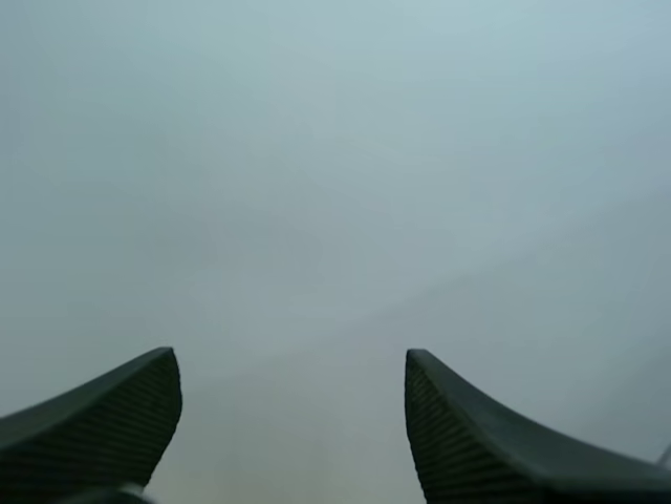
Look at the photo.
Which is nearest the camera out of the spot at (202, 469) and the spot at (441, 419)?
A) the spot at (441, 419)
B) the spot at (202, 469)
A
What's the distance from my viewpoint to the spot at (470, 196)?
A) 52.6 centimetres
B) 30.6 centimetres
B
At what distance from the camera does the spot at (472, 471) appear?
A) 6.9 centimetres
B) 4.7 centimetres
A
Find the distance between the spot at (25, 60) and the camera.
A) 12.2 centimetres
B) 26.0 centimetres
B
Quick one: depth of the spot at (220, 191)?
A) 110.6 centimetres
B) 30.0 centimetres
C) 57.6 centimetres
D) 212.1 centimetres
B
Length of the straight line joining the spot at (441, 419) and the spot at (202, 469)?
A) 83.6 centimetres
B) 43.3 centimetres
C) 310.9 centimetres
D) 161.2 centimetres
B
